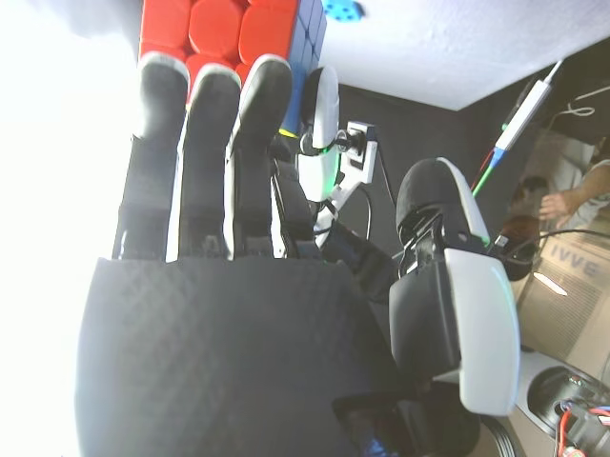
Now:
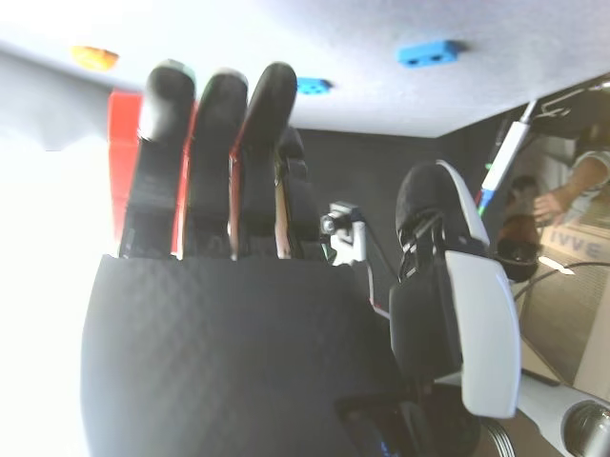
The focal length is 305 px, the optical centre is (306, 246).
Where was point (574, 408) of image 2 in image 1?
[543, 373]
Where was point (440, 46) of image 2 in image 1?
out of view
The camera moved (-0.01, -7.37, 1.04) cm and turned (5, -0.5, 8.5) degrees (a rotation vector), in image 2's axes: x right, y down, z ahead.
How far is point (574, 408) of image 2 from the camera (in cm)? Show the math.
Match in image 1: (543, 373)
Lens distortion: too large to triangulate
Depth by eye ≈ 44.6 cm
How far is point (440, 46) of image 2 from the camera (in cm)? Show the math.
Match in image 1: out of view, so can't triangulate
Depth by eye ≈ 26.6 cm
